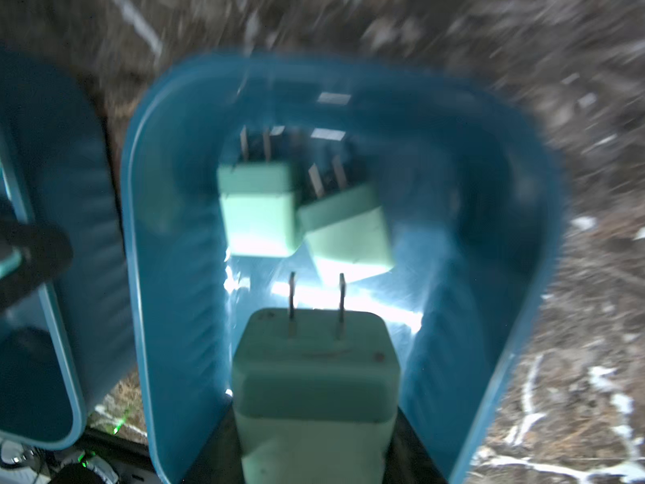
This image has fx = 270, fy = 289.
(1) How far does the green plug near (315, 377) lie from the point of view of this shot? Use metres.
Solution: 0.066
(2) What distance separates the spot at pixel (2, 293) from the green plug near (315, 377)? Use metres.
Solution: 0.100
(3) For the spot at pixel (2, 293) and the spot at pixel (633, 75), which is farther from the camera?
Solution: spot at pixel (633, 75)
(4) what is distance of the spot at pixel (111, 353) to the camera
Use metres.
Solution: 0.176
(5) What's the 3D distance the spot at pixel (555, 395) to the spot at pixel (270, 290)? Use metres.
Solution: 0.194
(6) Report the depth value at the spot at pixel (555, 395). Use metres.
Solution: 0.177
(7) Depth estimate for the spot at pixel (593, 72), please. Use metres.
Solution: 0.129
